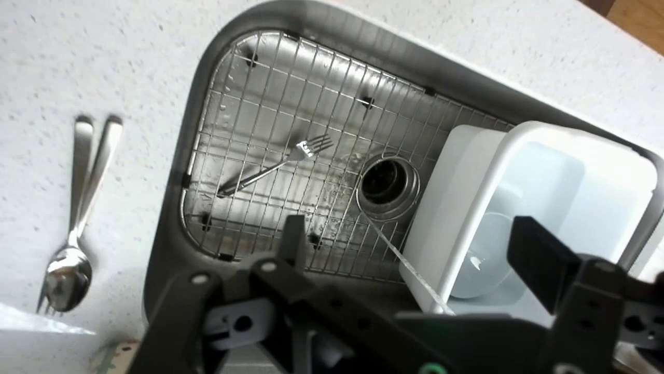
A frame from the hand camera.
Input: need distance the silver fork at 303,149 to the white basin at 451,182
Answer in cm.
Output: 23.6
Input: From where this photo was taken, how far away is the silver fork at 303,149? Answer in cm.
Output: 57.0
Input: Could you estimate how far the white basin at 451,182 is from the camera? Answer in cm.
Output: 59.7
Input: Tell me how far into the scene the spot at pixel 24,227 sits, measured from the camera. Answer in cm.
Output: 30.7
